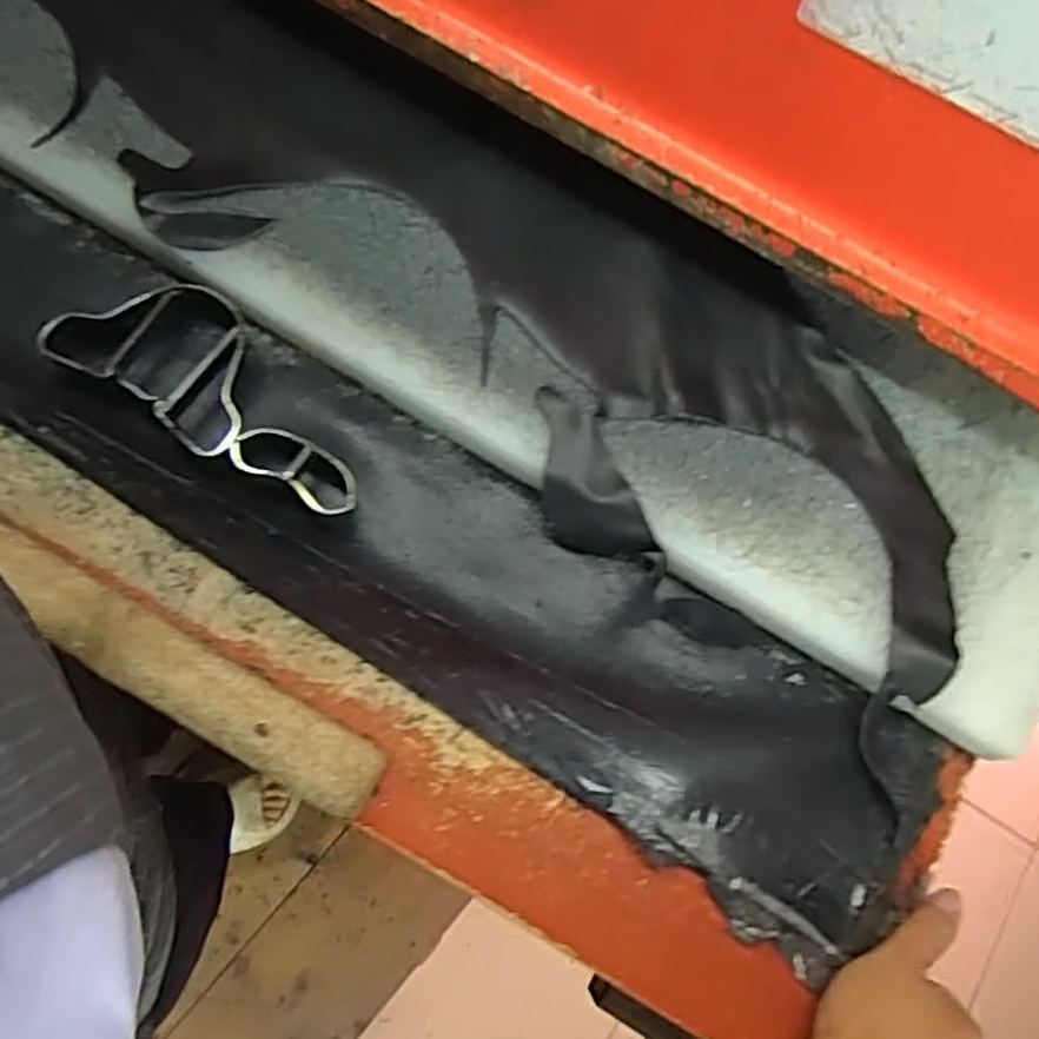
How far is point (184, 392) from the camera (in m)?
0.495
